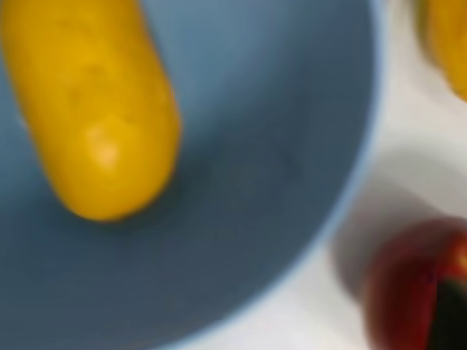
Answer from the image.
the apple at pixel <440, 248> depth along approach from the fingertips - 13.7 cm
L/R of the apple at pixel <440, 248> w.r.t. gripper - right
